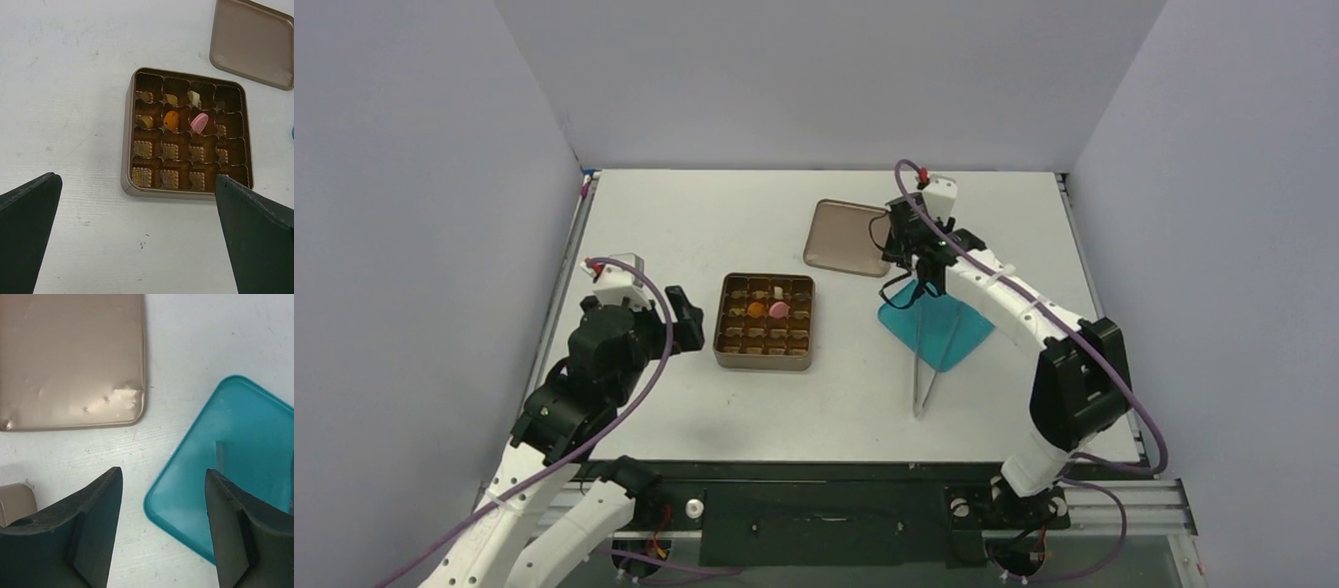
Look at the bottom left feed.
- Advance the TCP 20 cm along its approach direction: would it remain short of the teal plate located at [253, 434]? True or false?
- false
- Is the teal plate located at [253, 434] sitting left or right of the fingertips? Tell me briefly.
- In this image, the teal plate located at [253, 434] sits on the gripper's right.
